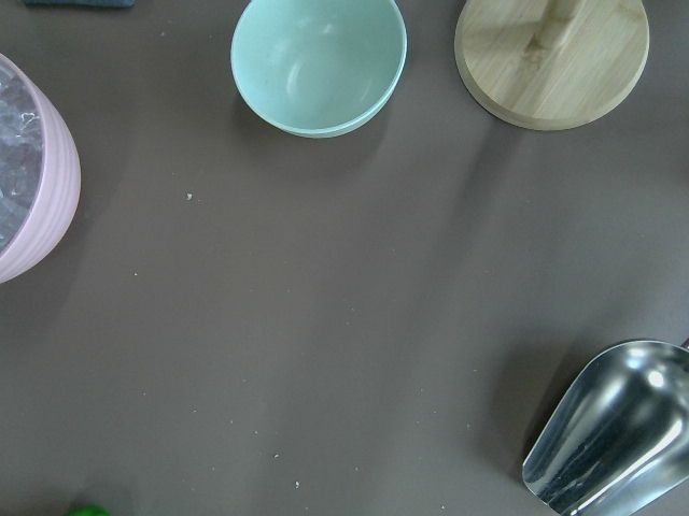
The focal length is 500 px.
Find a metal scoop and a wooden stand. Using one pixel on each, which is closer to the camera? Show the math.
Metal scoop: pixel (610, 450), depth ≈ 34.6 cm
Wooden stand: pixel (549, 65), depth ≈ 39.5 cm
Depths: 34.6 < 39.5
Closer to the camera: metal scoop
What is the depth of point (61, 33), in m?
0.471
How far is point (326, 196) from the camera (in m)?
0.417
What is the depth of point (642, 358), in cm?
34.0
